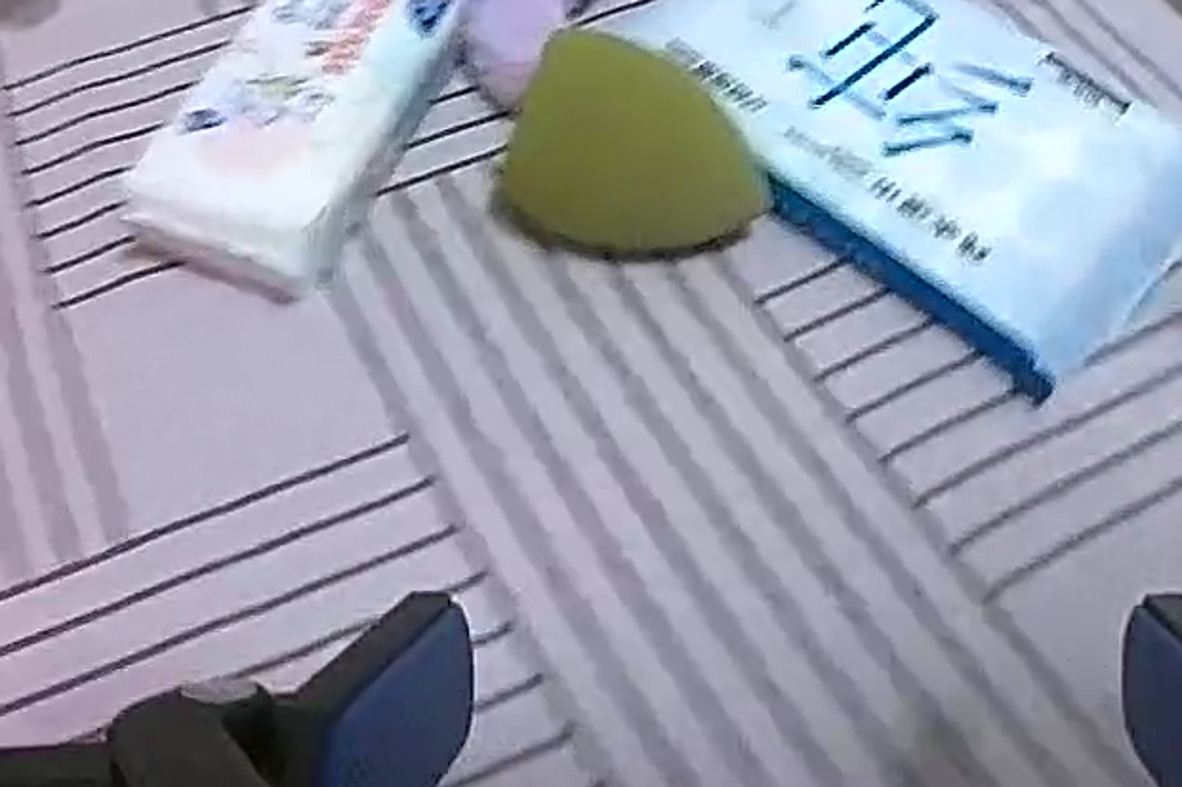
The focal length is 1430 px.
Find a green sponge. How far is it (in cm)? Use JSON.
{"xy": [628, 162], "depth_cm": 26.0}
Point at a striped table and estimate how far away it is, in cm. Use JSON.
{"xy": [733, 563], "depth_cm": 23.2}
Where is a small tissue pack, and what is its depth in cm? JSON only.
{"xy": [304, 115], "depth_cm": 26.5}
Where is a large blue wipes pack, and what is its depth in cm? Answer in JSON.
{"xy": [933, 134], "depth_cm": 28.5}
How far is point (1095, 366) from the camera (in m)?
0.266
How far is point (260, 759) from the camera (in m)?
0.096
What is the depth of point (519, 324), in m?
0.261
